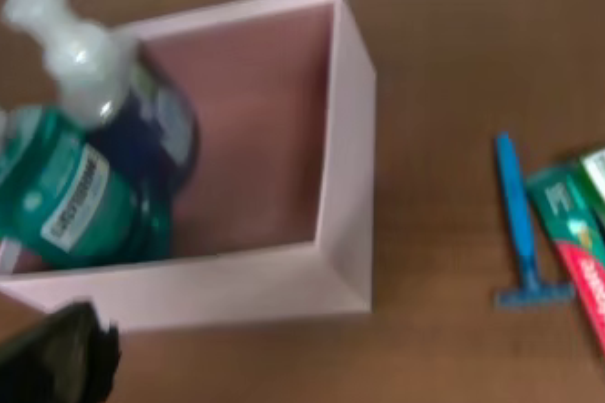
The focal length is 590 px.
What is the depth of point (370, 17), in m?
0.51
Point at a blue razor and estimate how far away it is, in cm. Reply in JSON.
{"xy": [534, 292], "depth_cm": 32.3}
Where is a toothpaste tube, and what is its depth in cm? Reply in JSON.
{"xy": [556, 190], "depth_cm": 35.4}
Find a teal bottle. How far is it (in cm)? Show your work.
Position in the image: (46, 196)
Edge pixels: (12, 239), (66, 121)
Size in pixels = √((66 − 12)² + (239 − 121)²) = 130 px
Actual size ≈ 6.9 cm
Depth = focal length × actual size / size in pixels = 590 × 6.9 / 130 = 31.3 cm
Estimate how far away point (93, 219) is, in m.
0.35
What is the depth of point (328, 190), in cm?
30.4
